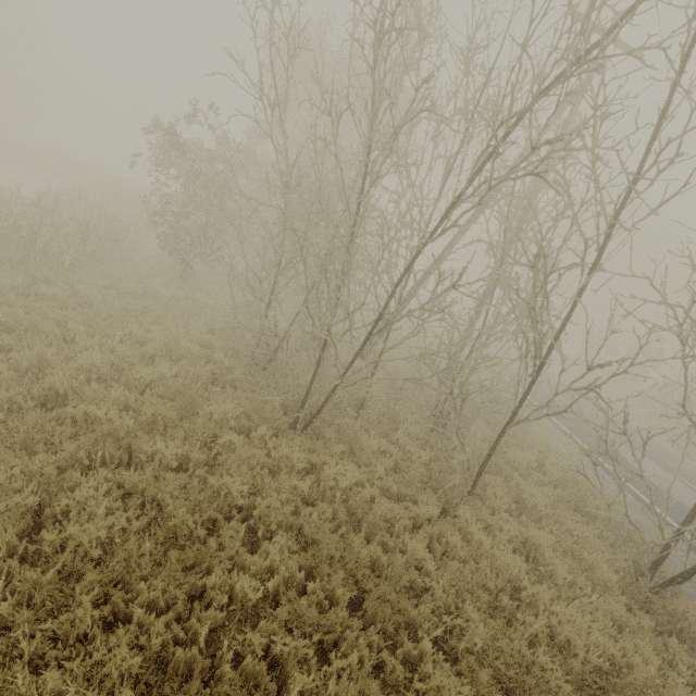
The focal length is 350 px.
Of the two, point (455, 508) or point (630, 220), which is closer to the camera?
point (455, 508)

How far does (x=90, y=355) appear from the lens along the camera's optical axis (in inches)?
277

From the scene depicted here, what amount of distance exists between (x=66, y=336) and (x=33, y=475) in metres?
4.29

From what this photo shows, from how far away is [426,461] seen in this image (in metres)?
7.77

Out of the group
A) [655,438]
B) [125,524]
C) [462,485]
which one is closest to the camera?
[125,524]

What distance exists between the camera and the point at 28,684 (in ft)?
9.69

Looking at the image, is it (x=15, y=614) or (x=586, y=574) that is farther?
(x=586, y=574)

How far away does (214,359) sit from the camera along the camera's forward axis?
9.63 metres

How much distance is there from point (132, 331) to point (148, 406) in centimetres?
341

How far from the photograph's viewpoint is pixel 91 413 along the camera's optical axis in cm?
569

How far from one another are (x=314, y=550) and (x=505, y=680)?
2.64m

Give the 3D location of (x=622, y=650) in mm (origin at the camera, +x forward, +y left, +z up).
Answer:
(5211, -4112, -4535)

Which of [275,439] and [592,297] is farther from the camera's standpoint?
[592,297]

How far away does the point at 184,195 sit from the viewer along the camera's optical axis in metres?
12.8

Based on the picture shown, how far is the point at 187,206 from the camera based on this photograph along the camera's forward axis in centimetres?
1347

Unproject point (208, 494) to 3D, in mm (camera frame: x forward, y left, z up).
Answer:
(5020, 2016, -2110)

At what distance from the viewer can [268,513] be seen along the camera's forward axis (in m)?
5.21

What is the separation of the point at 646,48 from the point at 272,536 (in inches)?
298

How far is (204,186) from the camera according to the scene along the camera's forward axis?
1355 centimetres

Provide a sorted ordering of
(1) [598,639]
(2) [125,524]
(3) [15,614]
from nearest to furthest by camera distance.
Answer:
(3) [15,614], (2) [125,524], (1) [598,639]

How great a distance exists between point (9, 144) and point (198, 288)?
91.9 feet

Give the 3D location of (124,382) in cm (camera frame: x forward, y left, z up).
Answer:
(693, 445, -68)
